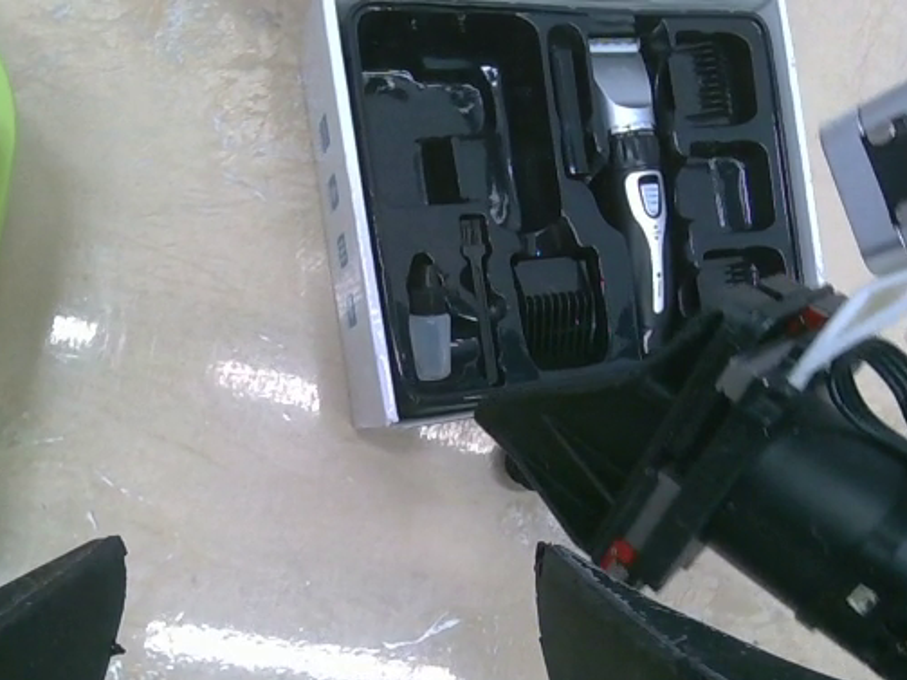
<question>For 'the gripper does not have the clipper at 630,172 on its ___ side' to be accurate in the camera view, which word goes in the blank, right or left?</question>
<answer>left</answer>
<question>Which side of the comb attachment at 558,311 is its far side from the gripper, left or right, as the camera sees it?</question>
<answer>right</answer>
